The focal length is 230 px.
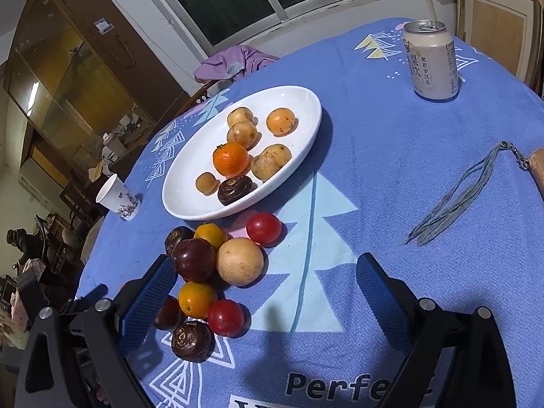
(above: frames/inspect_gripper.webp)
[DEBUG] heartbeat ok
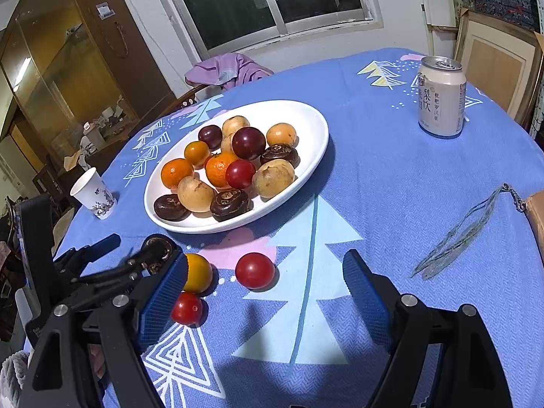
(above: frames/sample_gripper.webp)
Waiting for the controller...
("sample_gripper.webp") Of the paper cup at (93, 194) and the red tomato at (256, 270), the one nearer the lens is the red tomato.
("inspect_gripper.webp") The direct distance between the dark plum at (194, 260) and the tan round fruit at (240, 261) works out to 39 millimeters.
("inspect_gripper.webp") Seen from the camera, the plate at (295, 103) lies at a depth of 326 millimeters.
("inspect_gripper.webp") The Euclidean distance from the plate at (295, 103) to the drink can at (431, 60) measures 202 millimeters.
